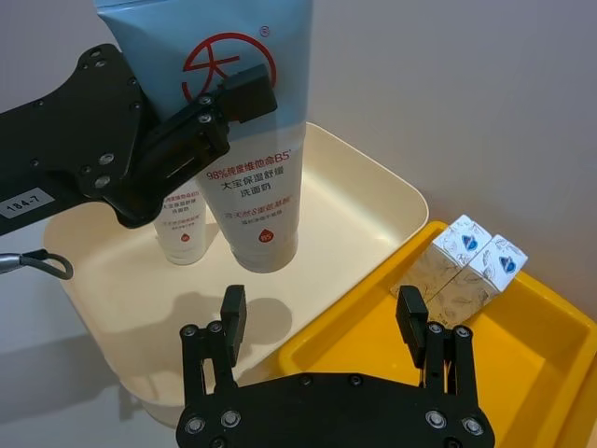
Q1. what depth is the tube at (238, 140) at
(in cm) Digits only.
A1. 16.3

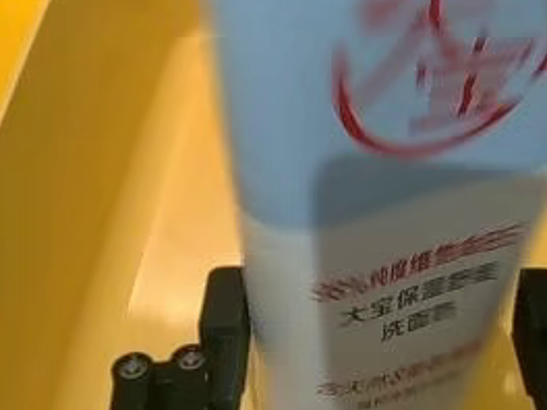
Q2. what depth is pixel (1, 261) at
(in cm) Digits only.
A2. 22.8

